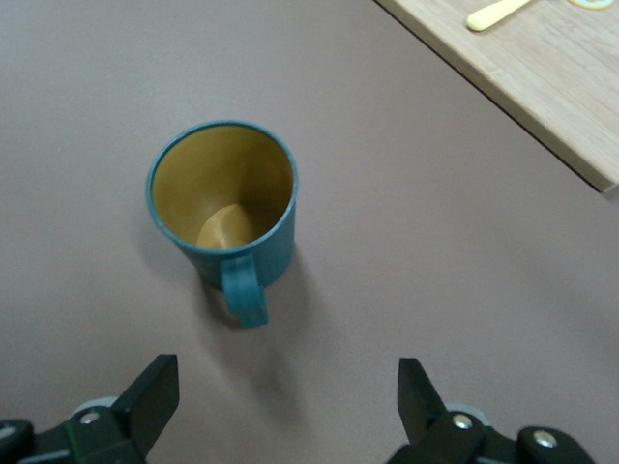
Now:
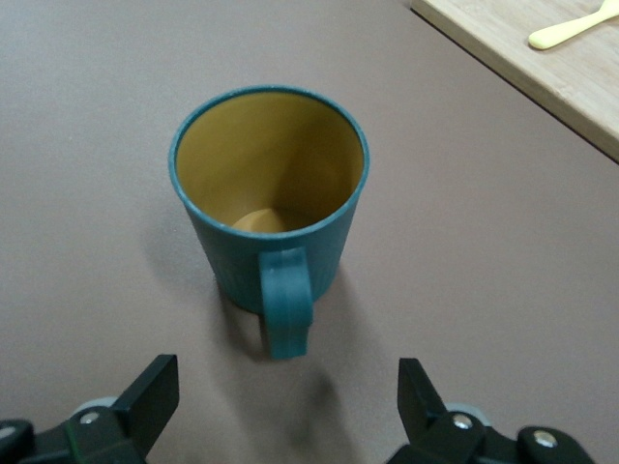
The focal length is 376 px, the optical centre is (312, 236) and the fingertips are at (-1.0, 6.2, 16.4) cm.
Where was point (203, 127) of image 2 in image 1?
[171, 158]
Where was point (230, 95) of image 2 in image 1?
[190, 132]
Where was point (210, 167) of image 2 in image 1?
[180, 185]
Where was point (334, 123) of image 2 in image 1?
[271, 146]
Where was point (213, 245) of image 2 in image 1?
[187, 254]
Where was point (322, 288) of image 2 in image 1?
[280, 269]
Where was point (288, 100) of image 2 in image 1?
[236, 130]
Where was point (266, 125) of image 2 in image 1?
[221, 148]
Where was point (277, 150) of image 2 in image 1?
[233, 163]
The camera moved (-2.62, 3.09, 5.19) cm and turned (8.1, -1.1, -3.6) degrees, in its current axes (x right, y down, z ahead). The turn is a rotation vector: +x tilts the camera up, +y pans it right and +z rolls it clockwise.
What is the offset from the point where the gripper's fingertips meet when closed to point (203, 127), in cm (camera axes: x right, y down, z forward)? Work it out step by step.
In image 1: (171, 158)
Lens distortion: small
Without the rotation = (171, 158) rotated by (-8.1, 1.1, 3.6) degrees = (185, 204)
Shift in y = 204 − 127 = 77 px
Pixels from centre = 204 − 236 = -32 px
Depth = (focal length × move down − pixels from centre × move ahead) / shift = (376 × 3.09 − (-32) × 5.19) / 77 = (1161.84 − (-166.08)) / 77 = 1327.92 / 77 = 17.2 cm
Right of the camera = (x − centre x) × depth / focal length = (203 − 312) × 17.2 / 376 = -5.0 cm
Down from the camera = (y − centre y) × depth / focal length = (127 − 236) × 17.2 / 376 = -5.0 cm
From the fingertips = (right, down, depth) − fingertips = (-5.0, -5.0, 17.2) − (-1.0, 6.2, 16.4) = (-4.0, -11.2, 0.8) cm
Between the fingers? no
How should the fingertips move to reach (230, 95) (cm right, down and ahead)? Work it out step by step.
In image 1: (190, 132)
Lens distortion: small
Without the rotation = (190, 132) rotated by (-8.1, 1.1, 3.6) degrees = (206, 181)
Shift in y = 181 − 95 = 86 px
Pixels from centre = 181 − 236 = -55 px
Depth = (focal length × move down − pixels from centre × move ahead) / shift = (376 × 3.09 − (-55) × 5.19) / 86 = (1161.84 − (-285.45)) / 86 = 1447.29 / 86 = 16.8 cm
Right of the camera = (x − centre x) × depth / focal length = (230 − 312) × 16.8 / 376 = -3.7 cm
Down from the camera = (y − centre y) × depth / focal length = (95 − 236) × 16.8 / 376 = -6.3 cm
From the fingertips = (right, down, depth) − fingertips = (-3.7, -6.3, 16.8) − (-1.0, 6.2, 16.4) = (-2.7, -12.5, 0.4) cm
Between the fingers? no
